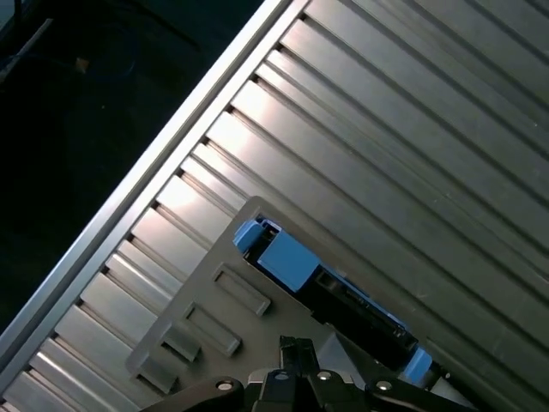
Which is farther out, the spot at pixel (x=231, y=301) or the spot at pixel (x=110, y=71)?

the spot at pixel (x=110, y=71)

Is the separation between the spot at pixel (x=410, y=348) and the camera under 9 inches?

yes

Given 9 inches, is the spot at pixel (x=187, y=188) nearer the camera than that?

no

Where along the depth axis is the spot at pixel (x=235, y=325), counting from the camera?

roughly 13 inches

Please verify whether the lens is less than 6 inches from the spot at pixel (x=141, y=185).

no

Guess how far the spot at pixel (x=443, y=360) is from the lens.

roughly 13 inches

